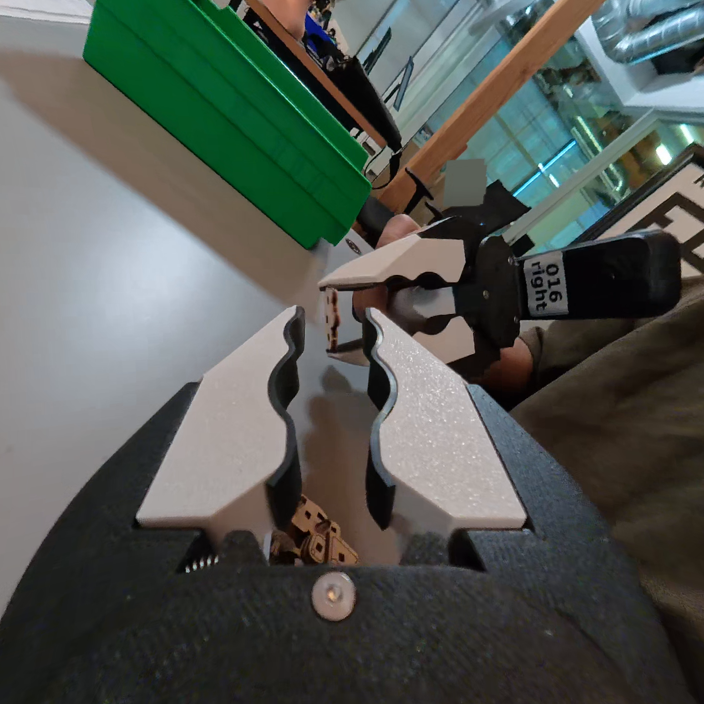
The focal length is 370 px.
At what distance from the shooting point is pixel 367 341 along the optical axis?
0.419ft

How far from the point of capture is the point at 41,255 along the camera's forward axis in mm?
175

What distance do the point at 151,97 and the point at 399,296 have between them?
0.308 meters

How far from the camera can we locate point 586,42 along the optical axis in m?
3.179

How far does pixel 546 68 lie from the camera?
15.184 ft

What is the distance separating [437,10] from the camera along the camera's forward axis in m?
4.907

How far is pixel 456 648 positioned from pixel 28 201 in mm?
260

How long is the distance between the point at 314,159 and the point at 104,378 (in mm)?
290

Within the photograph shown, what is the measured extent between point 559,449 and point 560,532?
0.271 meters

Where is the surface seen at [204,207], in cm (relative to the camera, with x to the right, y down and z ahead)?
(-13.0, -12.7, 31.5)

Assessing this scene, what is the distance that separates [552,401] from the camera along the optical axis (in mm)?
325

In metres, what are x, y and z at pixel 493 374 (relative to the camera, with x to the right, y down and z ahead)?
(0.151, 0.023, 0.401)

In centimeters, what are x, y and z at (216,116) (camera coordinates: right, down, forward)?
(-12.8, -22.4, 33.8)

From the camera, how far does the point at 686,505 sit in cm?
20.8

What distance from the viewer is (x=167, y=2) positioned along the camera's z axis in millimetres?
287

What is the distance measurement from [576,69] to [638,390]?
5.536 m

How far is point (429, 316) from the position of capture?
221 mm

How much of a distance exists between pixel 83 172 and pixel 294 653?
294 millimetres
